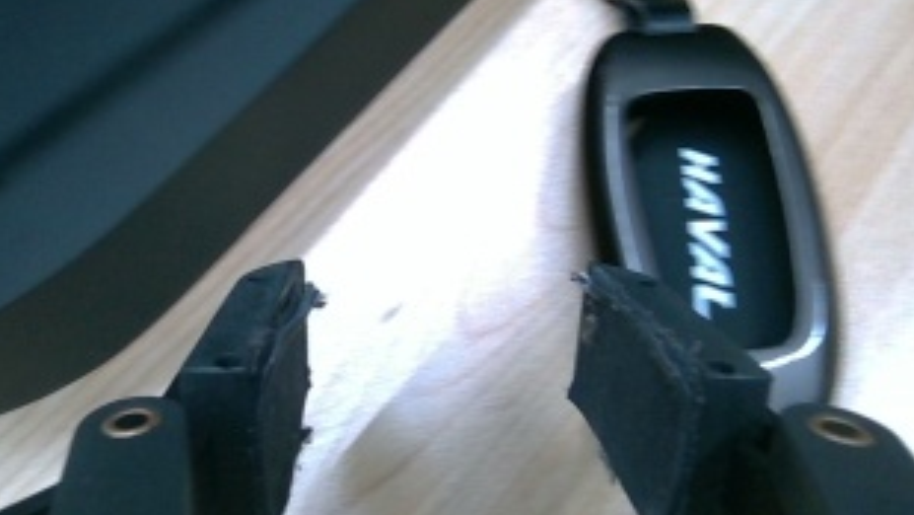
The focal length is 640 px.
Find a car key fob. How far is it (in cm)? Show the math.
Location: (705, 202)
Opposite edges: (592, 185), (797, 139)
Apparent size = √((797 − 592)² + (185 − 139)²) = 210 px
Physical size ≈ 3.9 cm
Distance = focal length × physical size / apparent size = 640 × 3.9 / 210 = 11.9 cm
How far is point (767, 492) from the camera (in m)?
0.064
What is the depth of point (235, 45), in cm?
17.5
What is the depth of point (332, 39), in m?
0.136
